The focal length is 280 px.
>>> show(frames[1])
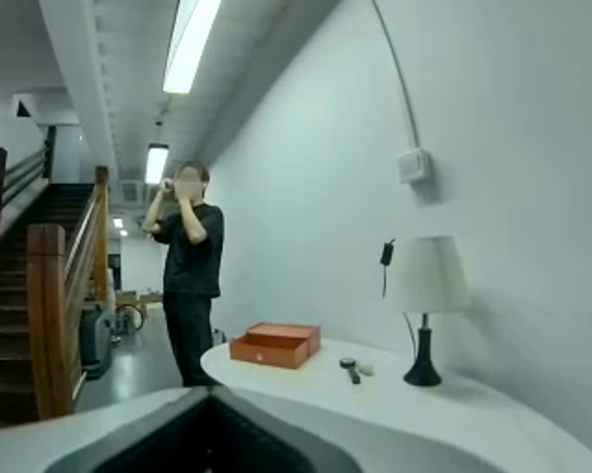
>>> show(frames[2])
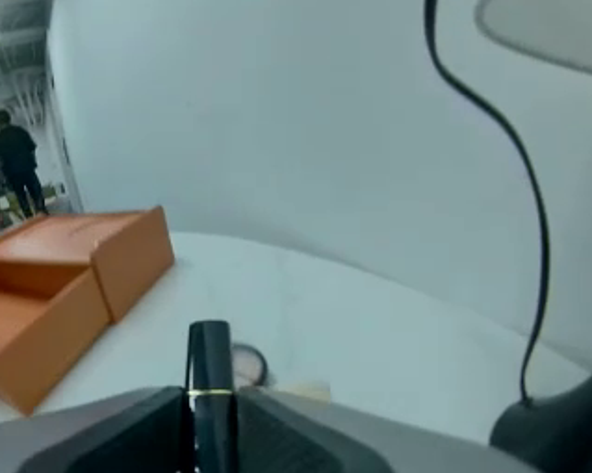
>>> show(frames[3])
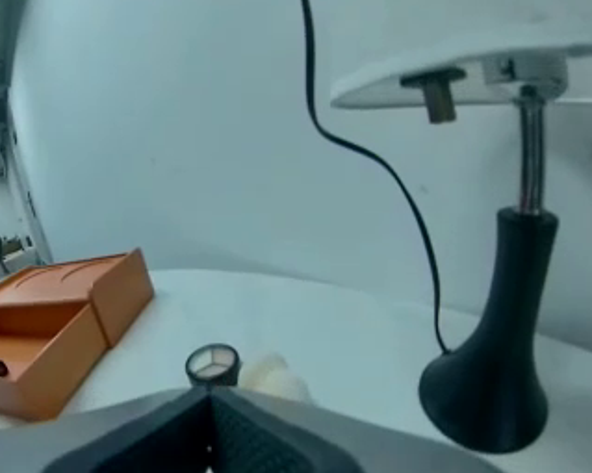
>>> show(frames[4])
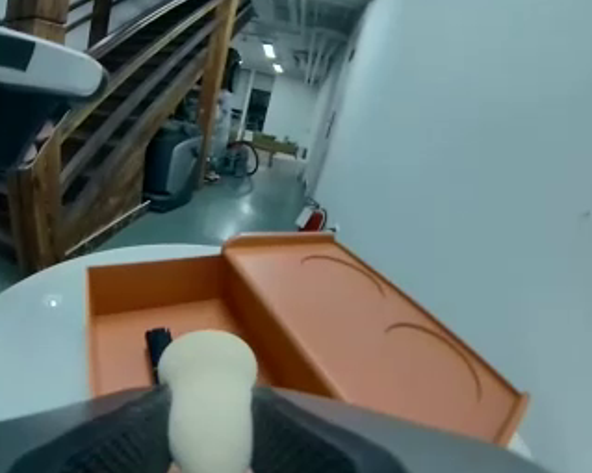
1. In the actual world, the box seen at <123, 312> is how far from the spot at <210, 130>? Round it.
2.7 meters
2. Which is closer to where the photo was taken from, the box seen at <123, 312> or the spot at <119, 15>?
the box seen at <123, 312>
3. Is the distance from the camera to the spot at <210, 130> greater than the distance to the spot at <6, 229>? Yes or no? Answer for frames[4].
yes
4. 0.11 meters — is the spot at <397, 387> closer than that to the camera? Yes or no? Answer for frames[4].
no
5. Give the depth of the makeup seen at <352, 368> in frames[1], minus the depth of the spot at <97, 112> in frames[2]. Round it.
-0.2 meters
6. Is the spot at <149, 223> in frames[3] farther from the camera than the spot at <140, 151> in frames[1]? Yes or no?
no
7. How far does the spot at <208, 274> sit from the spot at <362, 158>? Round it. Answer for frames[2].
0.2 meters
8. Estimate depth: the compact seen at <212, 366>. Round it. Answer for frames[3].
0.2 meters
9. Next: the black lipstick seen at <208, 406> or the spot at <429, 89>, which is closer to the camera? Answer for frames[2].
the black lipstick seen at <208, 406>
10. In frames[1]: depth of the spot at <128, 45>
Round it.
1.5 meters
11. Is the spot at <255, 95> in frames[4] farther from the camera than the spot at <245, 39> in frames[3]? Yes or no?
yes
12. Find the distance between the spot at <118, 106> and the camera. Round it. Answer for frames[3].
0.6 meters
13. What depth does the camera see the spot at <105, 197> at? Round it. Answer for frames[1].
2.9 meters
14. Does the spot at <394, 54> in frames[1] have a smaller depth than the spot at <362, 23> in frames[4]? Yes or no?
yes
